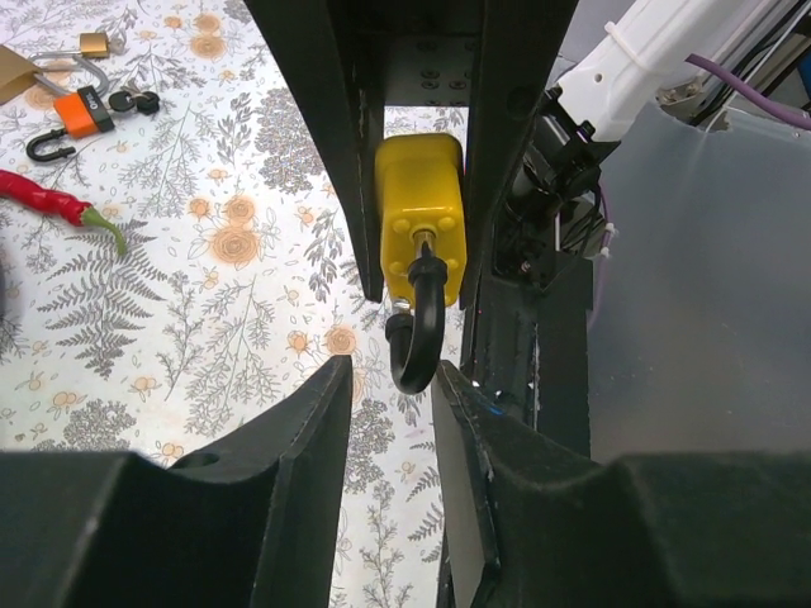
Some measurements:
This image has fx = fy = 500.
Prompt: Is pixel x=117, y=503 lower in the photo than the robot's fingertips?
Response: Yes.

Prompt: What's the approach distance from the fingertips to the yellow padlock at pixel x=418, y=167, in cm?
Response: ~4.6 cm.

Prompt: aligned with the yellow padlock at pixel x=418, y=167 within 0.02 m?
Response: No.

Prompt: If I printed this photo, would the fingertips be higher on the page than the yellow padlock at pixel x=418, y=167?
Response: No.

